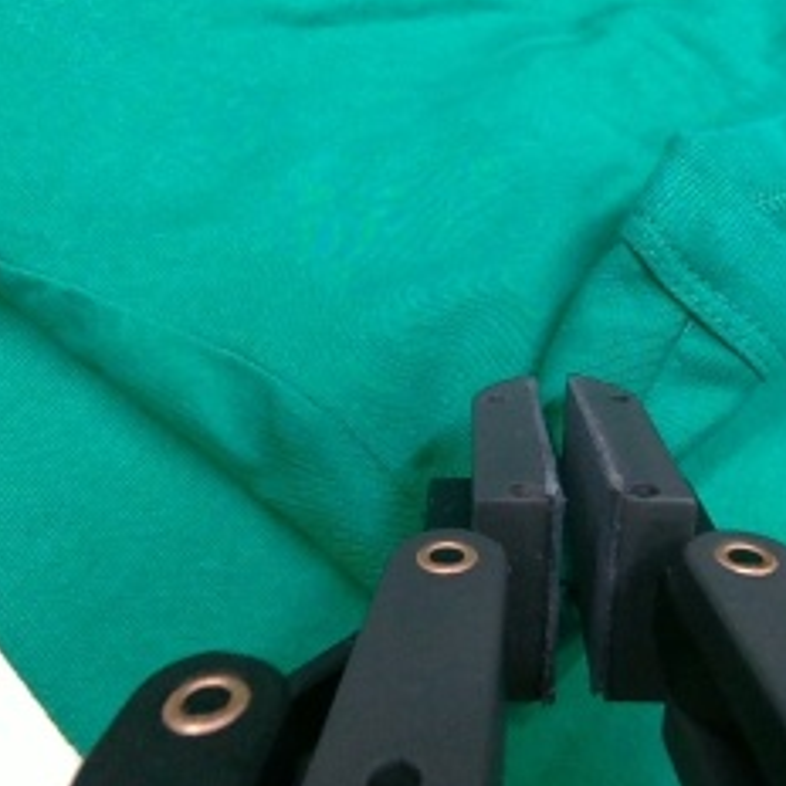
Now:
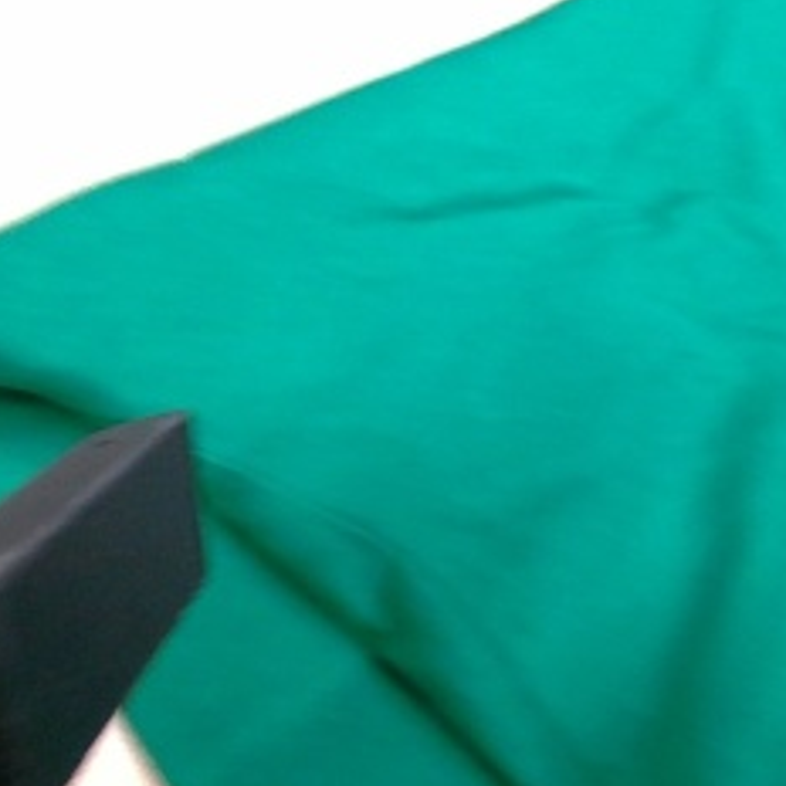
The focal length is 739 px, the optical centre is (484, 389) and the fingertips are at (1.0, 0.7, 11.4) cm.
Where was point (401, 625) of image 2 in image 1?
[278, 455]
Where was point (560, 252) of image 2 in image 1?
[472, 63]
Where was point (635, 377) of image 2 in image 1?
[557, 190]
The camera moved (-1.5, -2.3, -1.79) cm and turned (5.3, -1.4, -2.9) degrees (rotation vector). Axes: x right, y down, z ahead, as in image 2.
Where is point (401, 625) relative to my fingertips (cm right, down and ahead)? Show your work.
In image 1: (278, 455)
Lens distortion: small
Corrected for the turn = (278, 455) rotated by (-5.3, 1.4, 2.9) degrees = (290, 514)
Parallax in x = 290 - 401 = -111 px
Pixels from centre = 290 - 484 = -194 px
Depth = (focal length * move right - pixels from centre * move ahead) / parallax = (739 * (-1.5) - (-194) * (-1.79)) / (-111) = (-1108.5 - 347.26) / (-111) = -1455.76 / (-111) = 13.1 cm
Right of the camera = (x - centre x) * depth / focal length = (401 - 484) * 13.1 / 739 = -1.5 cm
Down from the camera = (y - centre y) * depth / focal length = (625 - 389) * 13.1 / 739 = 4.2 cm
Offset = (right, down, depth) - fingertips = (-1.5, 4.2, 13.1) - (1.0, 0.7, 11.4) = (-2.5, 3.5, 1.7) cm
Between the fingers? no
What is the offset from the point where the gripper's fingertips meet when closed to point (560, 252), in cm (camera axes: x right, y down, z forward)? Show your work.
In image 1: (472, 63)
Lens distortion: small
Corrected for the turn = (472, 63) rotated by (-5.3, 1.4, 2.9) degrees = (504, 142)
Parallax in y = 142 - 252 = -110 px
Pixels from centre = 142 - 389 = -247 px
Depth = (focal length * move down - pixels from centre * move ahead) / parallax = (739 * (-2.3) - (-247) * (-1.79)) / (-110) = (-1699.7 - 442.13) / (-110) = -2141.83 / (-110) = 19.5 cm
Right of the camera = (x - centre x) * depth / focal length = (560 - 484) * 19.5 / 739 = 2.0 cm
Down from the camera = (y - centre y) * depth / focal length = (252 - 389) * 19.5 / 739 = -3.6 cm
Offset = (right, down, depth) - fingertips = (2.0, -3.6, 19.5) - (1.0, 0.7, 11.4) = (1.0, -4.3, 8.1) cm
Between the fingers? no
